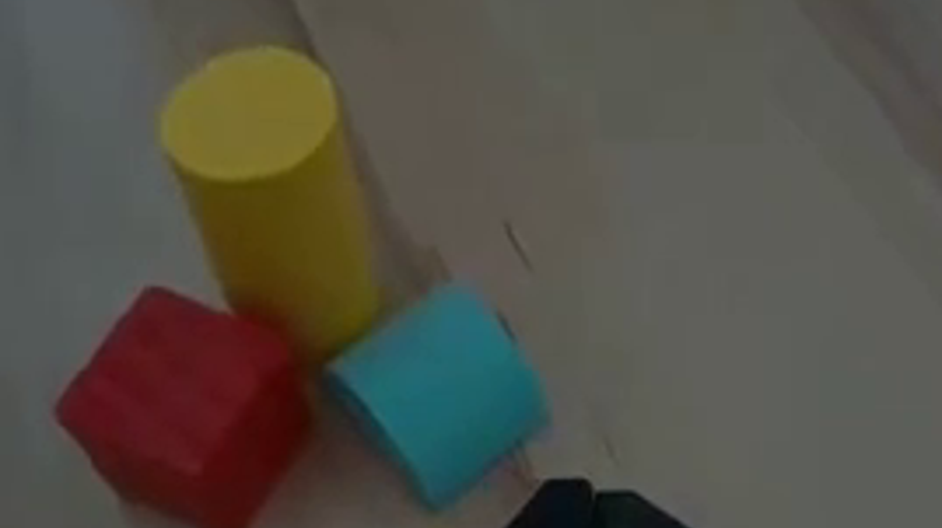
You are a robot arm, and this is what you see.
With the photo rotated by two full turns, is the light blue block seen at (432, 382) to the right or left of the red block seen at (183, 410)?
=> right
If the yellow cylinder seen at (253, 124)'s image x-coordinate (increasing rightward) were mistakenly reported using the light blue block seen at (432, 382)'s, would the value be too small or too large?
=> too large
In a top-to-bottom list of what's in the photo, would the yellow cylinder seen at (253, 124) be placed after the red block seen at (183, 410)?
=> no
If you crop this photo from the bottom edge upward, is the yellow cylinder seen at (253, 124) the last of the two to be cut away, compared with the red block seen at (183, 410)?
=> yes
